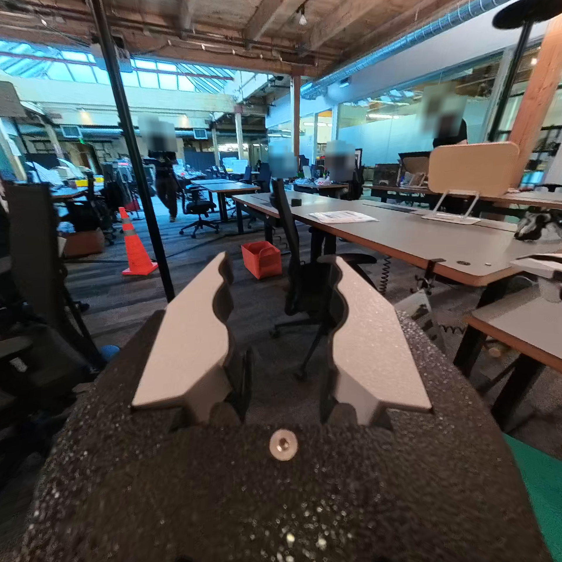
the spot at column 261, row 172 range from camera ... 439 centimeters
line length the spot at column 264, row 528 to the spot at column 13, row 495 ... 149 centimeters
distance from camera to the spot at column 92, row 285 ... 242 centimeters
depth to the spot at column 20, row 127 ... 446 centimeters
